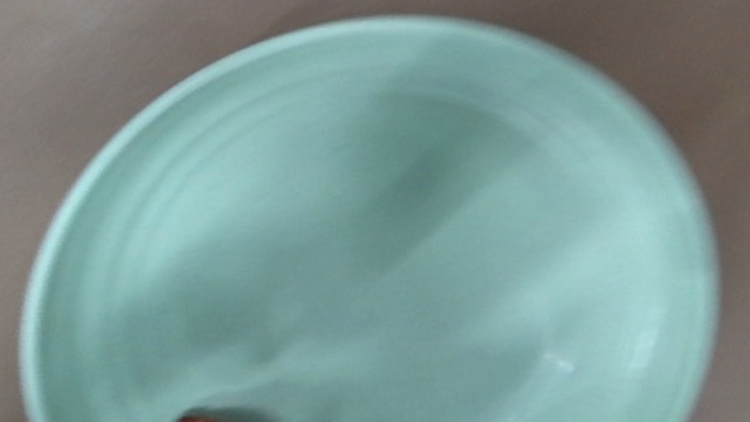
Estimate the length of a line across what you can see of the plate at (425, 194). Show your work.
Actual span ≈ 19.3 cm
Edge pixels: (23, 304), (716, 304)
Span in the image = 716 − 23 = 693 px
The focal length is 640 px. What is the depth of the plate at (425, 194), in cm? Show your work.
Distance from the camera = focal length × actual span ÷ span in the image = 640 × 19.3 ÷ 693 = 17.8 cm
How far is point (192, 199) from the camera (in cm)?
17.8
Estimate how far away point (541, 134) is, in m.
0.19
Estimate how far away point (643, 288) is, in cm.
20.4
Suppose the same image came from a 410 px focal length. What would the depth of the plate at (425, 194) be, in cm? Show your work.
Distance from the camera = focal length × actual span ÷ span in the image = 410 × 19.3 ÷ 693 = 11.4 cm
